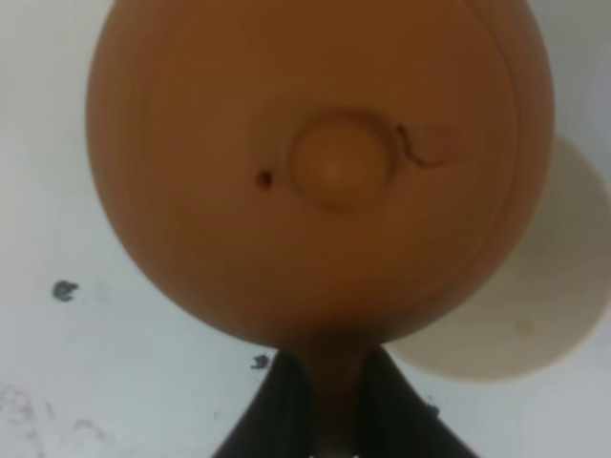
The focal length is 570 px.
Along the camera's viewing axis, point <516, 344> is 8.9 in out.
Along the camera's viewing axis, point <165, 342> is 9.4 in out.
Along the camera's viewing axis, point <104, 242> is 9.6 in out.
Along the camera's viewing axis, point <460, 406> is 9.0 in out.
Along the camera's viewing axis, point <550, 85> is 9.4 in out.
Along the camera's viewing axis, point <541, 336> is 8.9 in out.
